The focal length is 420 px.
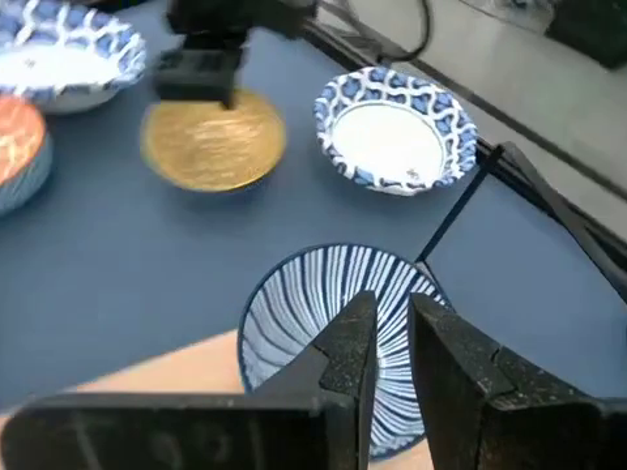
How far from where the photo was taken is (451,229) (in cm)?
43.0

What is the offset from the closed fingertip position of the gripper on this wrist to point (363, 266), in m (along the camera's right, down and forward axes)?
(0.011, 0.001, 0.155)

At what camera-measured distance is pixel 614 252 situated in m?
0.424

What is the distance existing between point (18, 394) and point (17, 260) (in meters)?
0.110

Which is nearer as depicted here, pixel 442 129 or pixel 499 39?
pixel 442 129

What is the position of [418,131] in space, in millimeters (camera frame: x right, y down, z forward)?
(126, -124, 498)

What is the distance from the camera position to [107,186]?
41.2 centimetres

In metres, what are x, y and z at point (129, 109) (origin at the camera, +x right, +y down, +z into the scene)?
(-0.193, -0.134, 0.470)

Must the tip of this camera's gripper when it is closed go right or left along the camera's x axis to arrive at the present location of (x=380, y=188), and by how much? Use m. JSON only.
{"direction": "right", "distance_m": 0.044}

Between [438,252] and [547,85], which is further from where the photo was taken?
[547,85]

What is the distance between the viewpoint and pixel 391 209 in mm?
437

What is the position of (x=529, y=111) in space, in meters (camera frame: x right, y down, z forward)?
(1.072, -0.612, 2.005)

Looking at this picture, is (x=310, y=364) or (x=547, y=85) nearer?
(x=310, y=364)

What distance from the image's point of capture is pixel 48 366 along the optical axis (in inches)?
12.64

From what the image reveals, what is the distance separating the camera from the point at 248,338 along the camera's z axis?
222 millimetres

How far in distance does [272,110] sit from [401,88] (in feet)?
0.563

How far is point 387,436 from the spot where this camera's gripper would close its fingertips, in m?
0.129

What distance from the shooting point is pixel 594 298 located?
15.80 inches

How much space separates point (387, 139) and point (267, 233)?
0.188m

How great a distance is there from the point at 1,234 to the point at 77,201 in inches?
2.38

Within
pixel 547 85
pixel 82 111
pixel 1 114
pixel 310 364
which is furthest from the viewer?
pixel 547 85

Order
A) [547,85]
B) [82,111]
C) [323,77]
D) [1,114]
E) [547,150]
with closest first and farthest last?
[1,114] → [82,111] → [323,77] → [547,150] → [547,85]

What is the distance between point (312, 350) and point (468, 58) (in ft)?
8.155

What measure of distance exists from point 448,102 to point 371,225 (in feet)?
0.604

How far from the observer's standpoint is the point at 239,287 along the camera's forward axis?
0.370 meters

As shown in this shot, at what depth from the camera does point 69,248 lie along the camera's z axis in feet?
1.225

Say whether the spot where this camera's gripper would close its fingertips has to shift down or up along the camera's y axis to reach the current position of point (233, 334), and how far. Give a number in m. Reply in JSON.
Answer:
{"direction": "down", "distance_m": 0.052}
